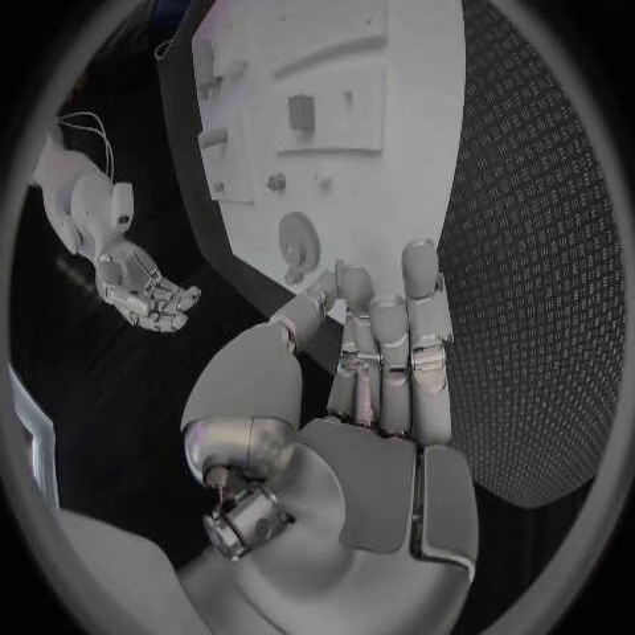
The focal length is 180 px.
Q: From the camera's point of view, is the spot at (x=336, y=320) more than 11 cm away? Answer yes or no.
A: yes
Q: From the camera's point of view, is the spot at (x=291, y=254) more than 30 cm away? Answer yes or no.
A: no
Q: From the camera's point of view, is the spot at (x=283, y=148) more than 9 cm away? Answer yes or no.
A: yes
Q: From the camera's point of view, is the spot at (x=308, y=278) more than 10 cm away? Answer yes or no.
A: yes
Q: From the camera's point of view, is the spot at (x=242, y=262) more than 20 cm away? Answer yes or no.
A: yes
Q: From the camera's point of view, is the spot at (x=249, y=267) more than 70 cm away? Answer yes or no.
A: no
